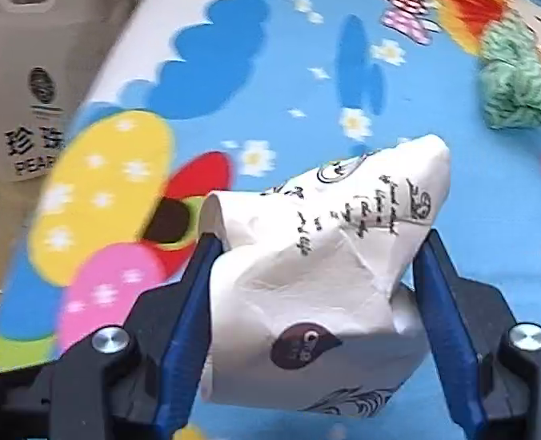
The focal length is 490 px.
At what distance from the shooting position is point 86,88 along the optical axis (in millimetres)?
552

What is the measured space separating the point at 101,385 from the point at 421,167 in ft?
0.268

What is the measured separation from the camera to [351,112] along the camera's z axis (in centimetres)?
24.0

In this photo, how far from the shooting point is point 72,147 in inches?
8.41

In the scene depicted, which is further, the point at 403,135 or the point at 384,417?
the point at 403,135

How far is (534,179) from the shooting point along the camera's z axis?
230 millimetres

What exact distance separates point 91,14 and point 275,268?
49.9 cm

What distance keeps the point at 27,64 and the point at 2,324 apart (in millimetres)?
459

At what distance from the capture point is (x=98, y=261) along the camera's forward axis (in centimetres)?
18.5

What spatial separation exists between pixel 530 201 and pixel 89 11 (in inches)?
18.93

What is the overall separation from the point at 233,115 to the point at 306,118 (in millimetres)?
35

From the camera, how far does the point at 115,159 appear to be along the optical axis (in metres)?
0.210

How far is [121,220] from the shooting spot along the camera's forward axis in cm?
19.6

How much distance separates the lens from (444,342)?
0.290 feet

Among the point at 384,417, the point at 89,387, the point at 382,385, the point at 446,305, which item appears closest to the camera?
the point at 89,387

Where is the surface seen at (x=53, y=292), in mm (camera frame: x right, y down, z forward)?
(-83, 31, 176)

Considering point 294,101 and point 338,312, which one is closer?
point 338,312

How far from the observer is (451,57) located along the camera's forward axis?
0.897 ft

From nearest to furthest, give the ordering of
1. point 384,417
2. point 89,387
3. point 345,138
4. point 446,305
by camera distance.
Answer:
1. point 89,387
2. point 446,305
3. point 384,417
4. point 345,138

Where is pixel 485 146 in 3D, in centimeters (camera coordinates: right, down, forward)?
(11.1, -3.6, 23.8)

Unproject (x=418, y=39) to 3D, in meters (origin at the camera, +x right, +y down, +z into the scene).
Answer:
(0.091, -0.109, 0.278)

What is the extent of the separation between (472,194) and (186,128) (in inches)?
5.45

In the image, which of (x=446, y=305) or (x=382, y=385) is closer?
(x=446, y=305)
